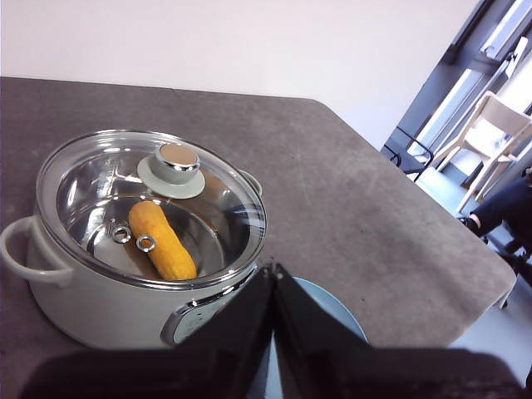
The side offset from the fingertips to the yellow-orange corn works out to 12.5 cm left.
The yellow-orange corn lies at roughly 43.1 cm from the camera.
